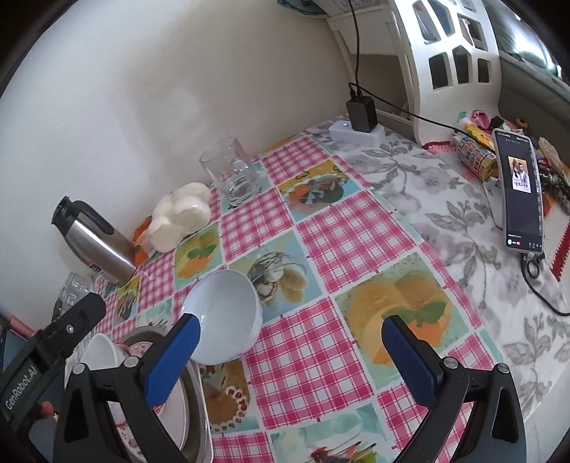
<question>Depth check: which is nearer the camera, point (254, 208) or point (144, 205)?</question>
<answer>point (254, 208)</answer>
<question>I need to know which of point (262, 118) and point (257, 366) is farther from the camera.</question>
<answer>point (262, 118)</answer>
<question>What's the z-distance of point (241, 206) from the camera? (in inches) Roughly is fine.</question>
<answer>16 inches</answer>
